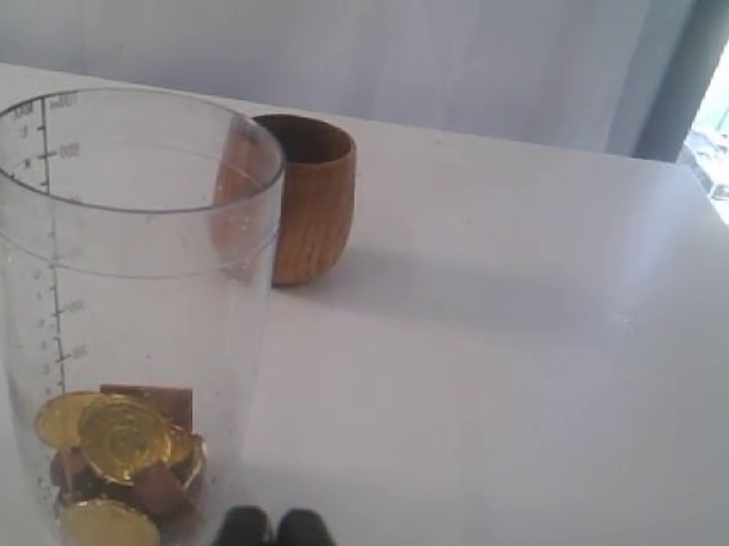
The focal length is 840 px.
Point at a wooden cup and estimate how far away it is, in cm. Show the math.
Pixel: (322, 155)
Edges: (304, 117), (320, 275)
Span in pixels = √((320 - 304)² + (275 - 117)²) = 159 px
Actual span ≈ 8.7 cm
Depth = focal length × actual span / span in pixels = 840 × 8.7 / 159 = 46.0 cm
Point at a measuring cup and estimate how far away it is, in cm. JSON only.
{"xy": [143, 313], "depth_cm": 23.4}
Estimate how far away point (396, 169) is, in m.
0.639
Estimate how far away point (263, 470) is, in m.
0.366
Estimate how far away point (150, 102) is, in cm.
27.5
